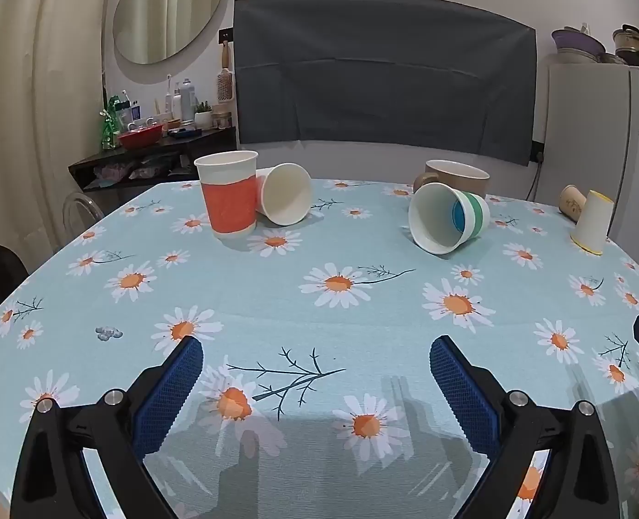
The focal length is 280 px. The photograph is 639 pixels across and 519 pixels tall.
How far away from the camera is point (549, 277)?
9.62 inches

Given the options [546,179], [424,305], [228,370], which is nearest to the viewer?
[228,370]

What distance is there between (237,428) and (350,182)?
451 mm

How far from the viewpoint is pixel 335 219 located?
358 mm

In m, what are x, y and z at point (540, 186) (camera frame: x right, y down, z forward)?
(0.916, -0.299, 0.881)

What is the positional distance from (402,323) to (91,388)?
8.98 inches

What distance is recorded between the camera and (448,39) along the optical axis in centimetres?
68.8

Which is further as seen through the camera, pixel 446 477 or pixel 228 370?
pixel 228 370

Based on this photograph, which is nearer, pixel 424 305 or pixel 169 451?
pixel 169 451

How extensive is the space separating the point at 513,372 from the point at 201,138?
0.902m

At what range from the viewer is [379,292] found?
0.755ft

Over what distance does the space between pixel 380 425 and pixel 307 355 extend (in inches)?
2.58

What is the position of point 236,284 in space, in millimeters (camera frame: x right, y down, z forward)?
(-72, 21, 238)

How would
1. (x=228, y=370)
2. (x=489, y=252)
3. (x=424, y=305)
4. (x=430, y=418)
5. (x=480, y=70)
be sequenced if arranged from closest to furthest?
(x=430, y=418), (x=228, y=370), (x=424, y=305), (x=489, y=252), (x=480, y=70)

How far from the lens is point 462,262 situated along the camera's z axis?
0.272 meters

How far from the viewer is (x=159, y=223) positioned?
35.4cm

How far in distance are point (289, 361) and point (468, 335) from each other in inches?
5.11

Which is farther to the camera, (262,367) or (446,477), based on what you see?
(262,367)

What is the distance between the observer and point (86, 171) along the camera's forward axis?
82.0 centimetres

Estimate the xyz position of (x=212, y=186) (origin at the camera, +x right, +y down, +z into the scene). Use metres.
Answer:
(-0.109, -0.075, 0.269)

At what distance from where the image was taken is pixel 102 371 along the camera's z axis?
143 millimetres

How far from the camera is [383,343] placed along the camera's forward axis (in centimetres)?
18.3

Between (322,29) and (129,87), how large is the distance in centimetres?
84.9
